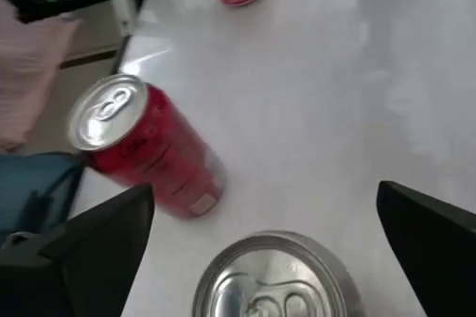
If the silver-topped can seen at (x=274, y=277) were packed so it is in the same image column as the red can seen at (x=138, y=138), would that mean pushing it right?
no
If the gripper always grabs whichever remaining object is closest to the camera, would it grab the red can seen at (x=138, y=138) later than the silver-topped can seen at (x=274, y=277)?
yes
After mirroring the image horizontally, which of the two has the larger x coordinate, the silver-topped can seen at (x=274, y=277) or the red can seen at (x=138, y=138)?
the red can
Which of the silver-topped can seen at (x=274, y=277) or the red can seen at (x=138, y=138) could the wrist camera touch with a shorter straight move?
the silver-topped can
